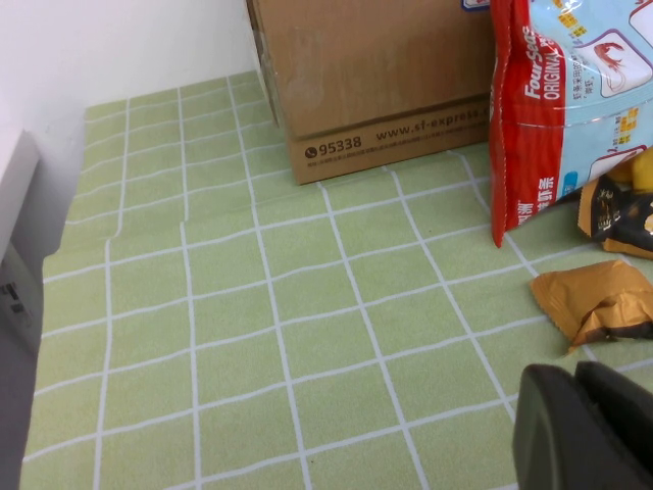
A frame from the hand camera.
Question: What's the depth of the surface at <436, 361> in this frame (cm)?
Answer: Depth: 30.9 cm.

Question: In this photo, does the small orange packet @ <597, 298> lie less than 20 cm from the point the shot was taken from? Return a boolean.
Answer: false

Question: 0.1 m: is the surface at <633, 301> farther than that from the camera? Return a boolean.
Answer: true

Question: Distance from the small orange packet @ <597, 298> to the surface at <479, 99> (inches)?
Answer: About 7.2 in.

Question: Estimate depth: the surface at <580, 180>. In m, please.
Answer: 0.337 m, roughly.

